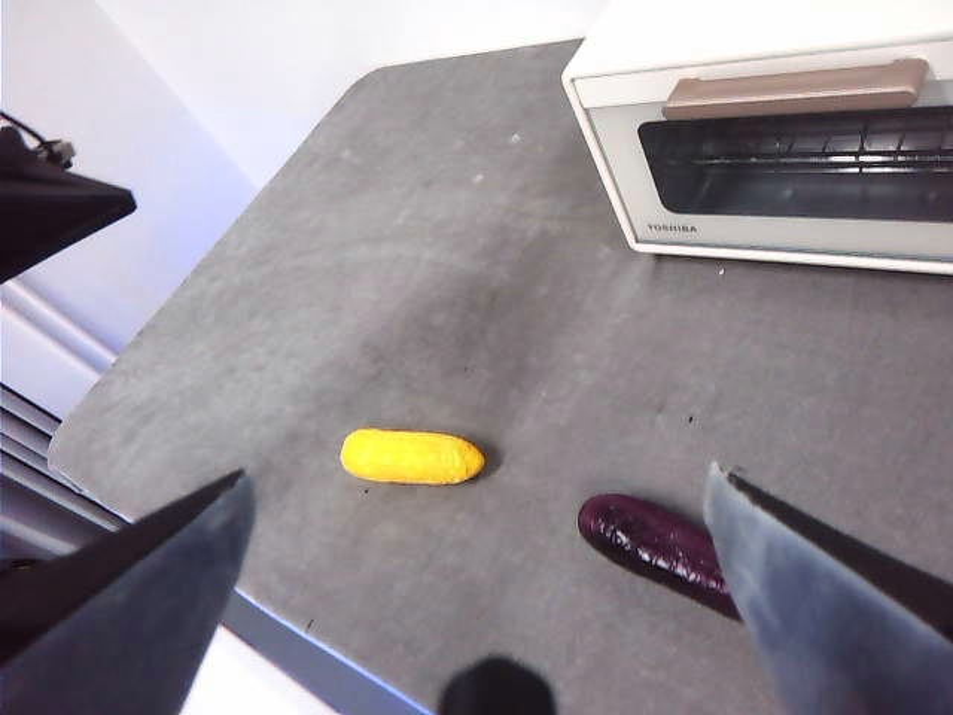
The eggplant — how far ahead of the fingertips along the approach axis?
(A) 17.7 inches
(B) 9.2 inches
B
Sideways adjustment for the eggplant?
(A) right 3.6 inches
(B) left 3.6 inches
A
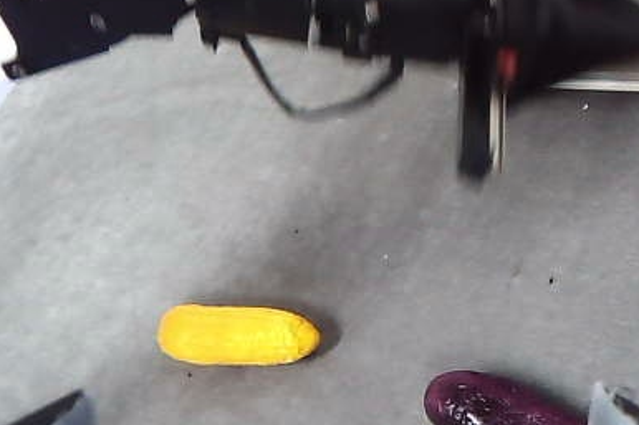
The eggplant — how far ahead of the fingertips along the approach axis?
(A) 5.4 inches
(B) 9.1 inches
B
Sideways adjustment for the eggplant?
(A) left 3.2 inches
(B) right 3.2 inches
B
